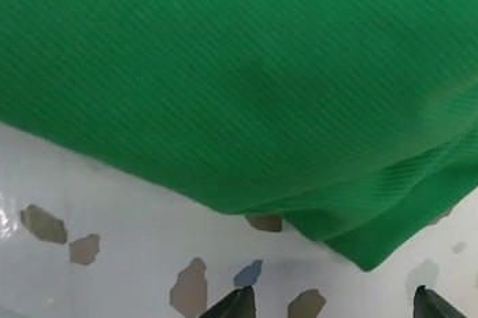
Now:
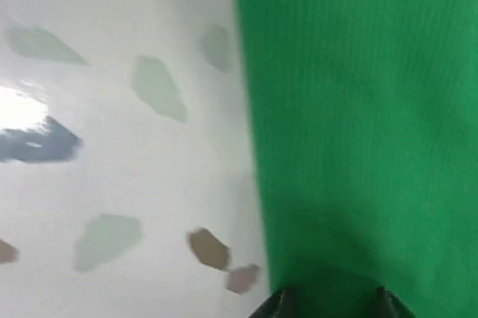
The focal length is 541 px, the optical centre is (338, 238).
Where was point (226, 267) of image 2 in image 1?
[65, 240]
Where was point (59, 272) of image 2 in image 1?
out of view
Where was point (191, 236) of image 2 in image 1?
[21, 214]
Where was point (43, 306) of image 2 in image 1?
out of view
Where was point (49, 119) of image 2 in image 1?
out of view
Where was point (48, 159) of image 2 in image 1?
out of view
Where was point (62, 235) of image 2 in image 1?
out of view
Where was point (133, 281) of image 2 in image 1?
out of view
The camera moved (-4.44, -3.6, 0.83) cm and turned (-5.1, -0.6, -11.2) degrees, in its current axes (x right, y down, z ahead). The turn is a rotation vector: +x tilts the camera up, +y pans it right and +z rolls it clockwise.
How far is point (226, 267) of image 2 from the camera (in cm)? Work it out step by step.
Match in image 1: (65, 240)
Lens distortion: small
Corrected for the turn = (65, 240) rotated by (5.1, 0.6, 11.2) degrees = (79, 139)
Parallax in x = 79 - 226 = -147 px
Pixels from centre = 79 - 338 = -259 px
Depth = (focal length * move right - pixels from centre * move ahead) / parallax = (541 * (-4.44) - (-259) * 0.83) / (-147) = (-2402.04 - (-214.97)) / (-147) = -2187.07 / (-147) = 14.9 cm
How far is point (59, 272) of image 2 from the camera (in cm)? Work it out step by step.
Match in image 1: out of view, so can't triangulate
Depth by eye: about 13.5 cm
